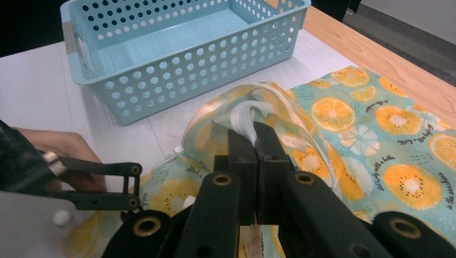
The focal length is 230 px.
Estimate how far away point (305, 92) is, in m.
0.303
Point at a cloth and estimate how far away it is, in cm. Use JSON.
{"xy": [361, 137], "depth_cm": 26.0}
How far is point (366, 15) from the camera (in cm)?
156.6
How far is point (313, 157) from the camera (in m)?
0.245
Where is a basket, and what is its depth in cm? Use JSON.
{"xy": [133, 37], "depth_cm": 41.2}
